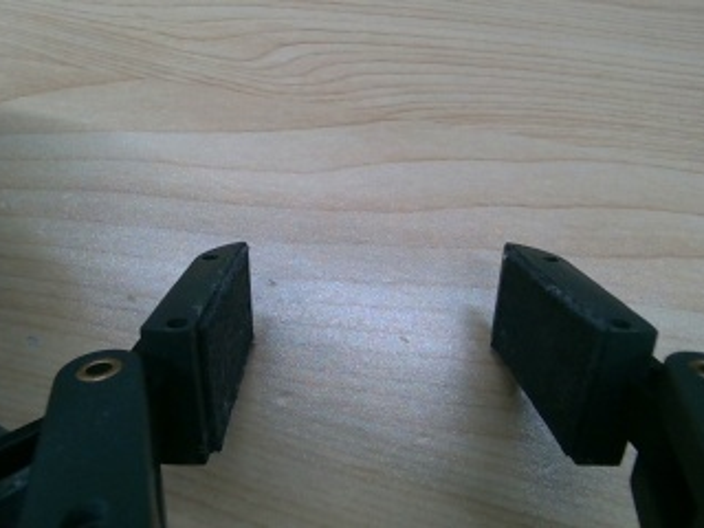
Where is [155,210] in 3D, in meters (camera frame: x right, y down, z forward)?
(-0.052, -0.014, 0.125)

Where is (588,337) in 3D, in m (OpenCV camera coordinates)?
(0.034, 0.010, 0.069)

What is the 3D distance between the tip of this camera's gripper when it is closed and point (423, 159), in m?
0.05

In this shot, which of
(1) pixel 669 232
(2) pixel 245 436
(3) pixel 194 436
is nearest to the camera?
(3) pixel 194 436

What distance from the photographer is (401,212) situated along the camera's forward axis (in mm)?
127

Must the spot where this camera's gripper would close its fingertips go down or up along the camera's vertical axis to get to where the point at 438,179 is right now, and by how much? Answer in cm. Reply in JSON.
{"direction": "up", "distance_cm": 3.0}

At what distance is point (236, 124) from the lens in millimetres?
141

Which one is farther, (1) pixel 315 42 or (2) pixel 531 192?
(1) pixel 315 42

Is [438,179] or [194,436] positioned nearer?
[194,436]

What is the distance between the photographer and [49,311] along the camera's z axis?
110 millimetres

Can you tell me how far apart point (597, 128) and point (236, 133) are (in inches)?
4.21

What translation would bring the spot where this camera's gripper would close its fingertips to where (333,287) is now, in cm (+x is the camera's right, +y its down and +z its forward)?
(-1.0, -0.1, 0.3)

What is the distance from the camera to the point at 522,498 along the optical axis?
0.09 metres

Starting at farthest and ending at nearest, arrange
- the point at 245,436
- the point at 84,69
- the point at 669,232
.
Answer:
the point at 84,69 > the point at 669,232 > the point at 245,436

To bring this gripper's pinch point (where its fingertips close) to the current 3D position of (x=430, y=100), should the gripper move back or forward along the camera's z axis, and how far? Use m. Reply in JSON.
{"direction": "forward", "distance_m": 0.035}

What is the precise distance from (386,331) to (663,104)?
116mm

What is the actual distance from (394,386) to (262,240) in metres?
0.05

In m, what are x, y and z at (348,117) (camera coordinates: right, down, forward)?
(-0.001, -0.044, 0.143)

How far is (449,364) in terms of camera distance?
10.7 centimetres

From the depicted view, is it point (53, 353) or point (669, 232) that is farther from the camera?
point (669, 232)

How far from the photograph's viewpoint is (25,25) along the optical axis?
161 millimetres

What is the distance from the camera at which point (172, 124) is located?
14.0 cm

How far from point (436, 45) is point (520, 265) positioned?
104 mm

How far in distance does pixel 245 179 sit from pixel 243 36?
0.204 ft

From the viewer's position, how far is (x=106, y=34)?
16.0cm

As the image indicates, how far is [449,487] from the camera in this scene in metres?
0.10

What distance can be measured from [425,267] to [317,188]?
3.7 centimetres
